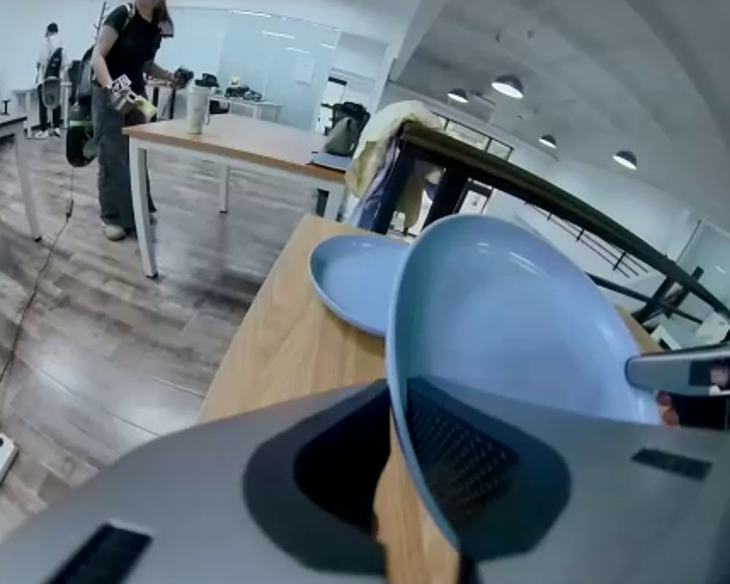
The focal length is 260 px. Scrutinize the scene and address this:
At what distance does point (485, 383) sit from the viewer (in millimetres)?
143

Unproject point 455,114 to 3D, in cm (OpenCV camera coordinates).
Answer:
(216.7, -433.2, 508.9)

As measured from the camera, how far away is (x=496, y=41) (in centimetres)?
271.0

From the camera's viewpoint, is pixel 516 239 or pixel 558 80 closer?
pixel 516 239

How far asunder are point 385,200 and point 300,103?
14.526ft

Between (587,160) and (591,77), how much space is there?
111.31 inches

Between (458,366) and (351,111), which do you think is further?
(351,111)

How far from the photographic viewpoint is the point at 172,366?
2.961 ft

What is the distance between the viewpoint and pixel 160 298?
1102 mm

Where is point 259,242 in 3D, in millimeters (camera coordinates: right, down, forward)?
(-735, -327, 1697)

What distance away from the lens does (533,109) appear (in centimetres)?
429.9

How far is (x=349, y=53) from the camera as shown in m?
3.340

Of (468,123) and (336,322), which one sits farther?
(468,123)

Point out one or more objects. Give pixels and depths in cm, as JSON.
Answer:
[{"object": "held plate", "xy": [521, 319], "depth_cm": 16.7}]

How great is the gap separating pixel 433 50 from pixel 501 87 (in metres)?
2.383

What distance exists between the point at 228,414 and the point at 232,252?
60.89 inches

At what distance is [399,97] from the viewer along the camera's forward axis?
16.315 feet

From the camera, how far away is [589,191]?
14.954 feet
